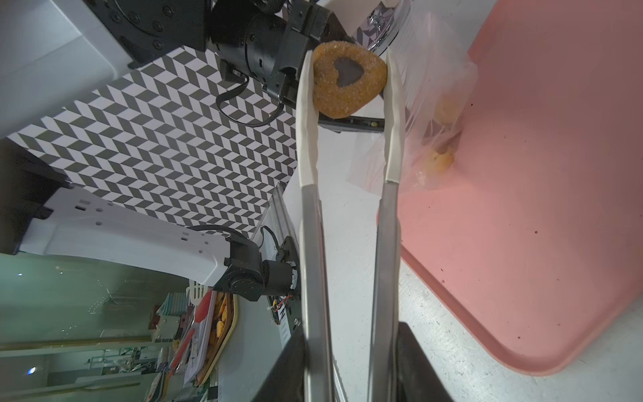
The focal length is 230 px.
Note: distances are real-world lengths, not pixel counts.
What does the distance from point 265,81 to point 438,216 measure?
0.215 meters

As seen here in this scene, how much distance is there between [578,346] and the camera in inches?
5.72

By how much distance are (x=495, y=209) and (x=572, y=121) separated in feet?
0.272

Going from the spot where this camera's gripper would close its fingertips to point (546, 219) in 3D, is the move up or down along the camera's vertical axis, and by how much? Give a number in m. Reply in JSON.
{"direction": "up", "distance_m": 0.044}

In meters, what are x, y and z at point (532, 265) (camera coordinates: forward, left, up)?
(0.175, -0.154, -0.041)

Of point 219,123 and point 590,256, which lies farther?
point 219,123

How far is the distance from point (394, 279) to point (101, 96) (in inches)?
24.93

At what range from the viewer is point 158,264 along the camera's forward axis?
0.318 m

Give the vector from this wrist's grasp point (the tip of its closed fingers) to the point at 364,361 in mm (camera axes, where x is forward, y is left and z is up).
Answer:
(175, -30, -120)

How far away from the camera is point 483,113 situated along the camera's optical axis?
236 millimetres

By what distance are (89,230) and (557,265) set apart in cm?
46.5

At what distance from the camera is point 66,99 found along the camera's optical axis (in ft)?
0.654

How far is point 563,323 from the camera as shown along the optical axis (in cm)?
15.5

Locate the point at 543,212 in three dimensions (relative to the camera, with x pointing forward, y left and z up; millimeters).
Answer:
(179, -165, -3)

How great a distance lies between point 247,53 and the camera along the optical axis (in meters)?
0.207

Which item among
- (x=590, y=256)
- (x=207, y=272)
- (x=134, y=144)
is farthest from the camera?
(x=134, y=144)

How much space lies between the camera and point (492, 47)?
246 millimetres

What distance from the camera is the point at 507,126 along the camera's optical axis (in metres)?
0.214

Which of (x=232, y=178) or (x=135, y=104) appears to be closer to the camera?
(x=135, y=104)

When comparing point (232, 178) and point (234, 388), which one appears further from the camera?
point (232, 178)

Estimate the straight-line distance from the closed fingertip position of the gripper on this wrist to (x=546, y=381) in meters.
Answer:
0.165

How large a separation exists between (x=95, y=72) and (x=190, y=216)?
0.496 metres

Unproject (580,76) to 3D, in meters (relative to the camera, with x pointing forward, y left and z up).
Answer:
(0.183, -0.199, 0.101)

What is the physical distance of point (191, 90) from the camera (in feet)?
1.559

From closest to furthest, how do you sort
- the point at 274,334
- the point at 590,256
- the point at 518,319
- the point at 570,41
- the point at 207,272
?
the point at 590,256
the point at 518,319
the point at 570,41
the point at 207,272
the point at 274,334

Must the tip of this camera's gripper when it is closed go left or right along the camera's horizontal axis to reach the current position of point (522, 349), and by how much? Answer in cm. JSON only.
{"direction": "right", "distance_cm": 13.5}

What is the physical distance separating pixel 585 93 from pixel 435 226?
0.498 feet
